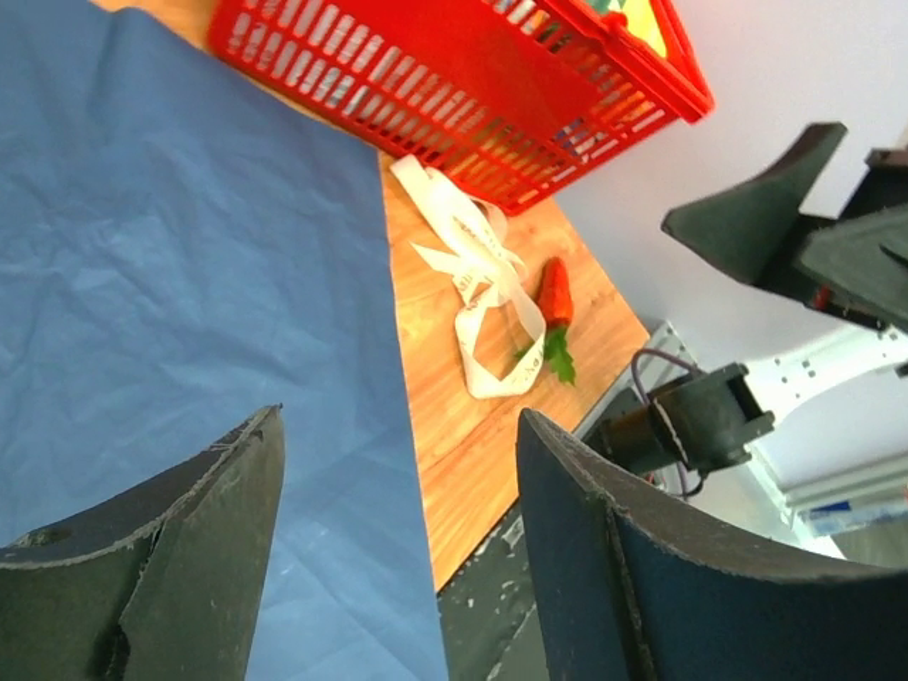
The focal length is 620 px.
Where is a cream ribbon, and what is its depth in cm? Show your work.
Position in the image: (478, 263)
Edge pixels: (435, 170), (521, 393)
Apparent span = sqrt((521 - 435)**2 + (393 - 170)**2) = 239 px
True span ~ 24.1 cm
Distance from the camera = focal length * true span / apparent span = 620 * 24.1 / 239 = 62.5 cm
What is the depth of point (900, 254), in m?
0.254
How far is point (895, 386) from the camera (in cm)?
72.4
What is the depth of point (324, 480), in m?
0.416
